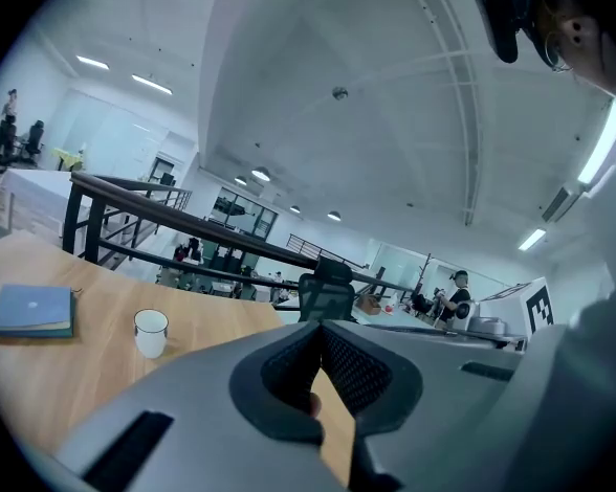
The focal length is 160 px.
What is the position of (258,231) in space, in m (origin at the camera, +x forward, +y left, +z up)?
(6.228, 2.007, 0.570)

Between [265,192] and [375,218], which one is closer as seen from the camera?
[375,218]

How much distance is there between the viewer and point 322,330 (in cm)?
9.8

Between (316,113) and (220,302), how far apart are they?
323.0cm

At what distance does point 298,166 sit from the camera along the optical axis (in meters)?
4.441

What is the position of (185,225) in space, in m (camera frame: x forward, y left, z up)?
(0.586, 0.524, 0.087)

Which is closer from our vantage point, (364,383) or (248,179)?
(364,383)

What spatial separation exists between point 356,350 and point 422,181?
4.384 m

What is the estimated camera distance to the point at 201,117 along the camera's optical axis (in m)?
1.734

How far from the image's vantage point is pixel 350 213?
19.259 feet

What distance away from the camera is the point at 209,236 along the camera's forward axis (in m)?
0.661

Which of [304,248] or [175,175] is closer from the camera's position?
[175,175]

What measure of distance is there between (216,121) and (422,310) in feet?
16.980

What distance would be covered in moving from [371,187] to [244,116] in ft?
12.378

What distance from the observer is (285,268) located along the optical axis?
606.2cm

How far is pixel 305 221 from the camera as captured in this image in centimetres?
648.8

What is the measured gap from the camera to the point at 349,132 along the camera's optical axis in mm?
2617
